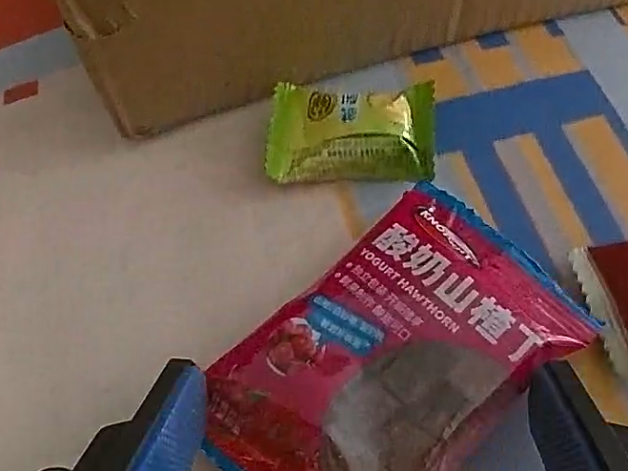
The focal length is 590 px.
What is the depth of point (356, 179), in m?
0.154
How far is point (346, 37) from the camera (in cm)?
15.4
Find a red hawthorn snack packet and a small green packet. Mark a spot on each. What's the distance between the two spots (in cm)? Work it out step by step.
Red hawthorn snack packet: pixel (376, 378), depth ≈ 11.5 cm
Small green packet: pixel (324, 136), depth ≈ 14.7 cm
Offset across the image ≈ 5.4 cm
Depth offset = 14.7 - 11.5 = 3.2 cm
Total distance = √(offset across the image² + depth offset²) = √(5.4² + 3.2²) = 6.3 cm
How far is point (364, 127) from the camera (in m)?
0.146
